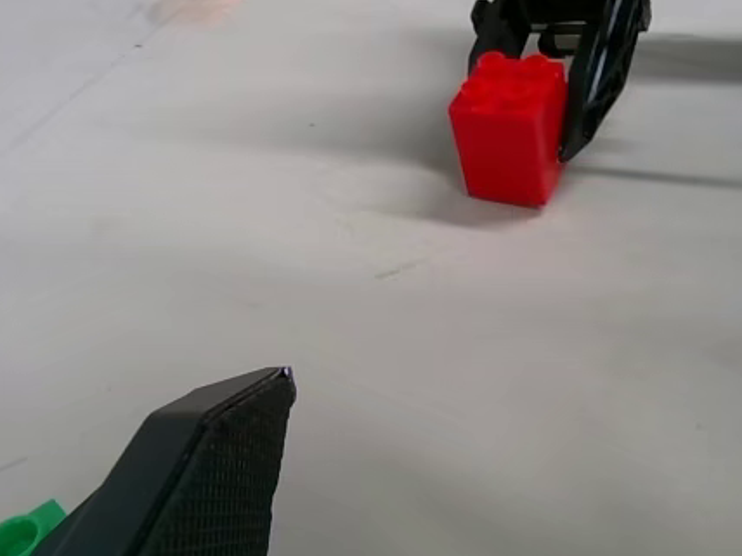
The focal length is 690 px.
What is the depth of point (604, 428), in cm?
16.8
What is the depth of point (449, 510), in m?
0.151
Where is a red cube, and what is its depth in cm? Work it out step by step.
Location: (508, 108)
Opposite edges: (500, 201), (510, 59)
Size in the image = sqrt((510 - 500)^2 + (201 - 59)^2) = 142 px
Real size ≈ 4.7 cm
Depth = focal length * real size / size in the image = 690 * 4.7 / 142 = 22.8 cm
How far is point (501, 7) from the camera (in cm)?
27.2
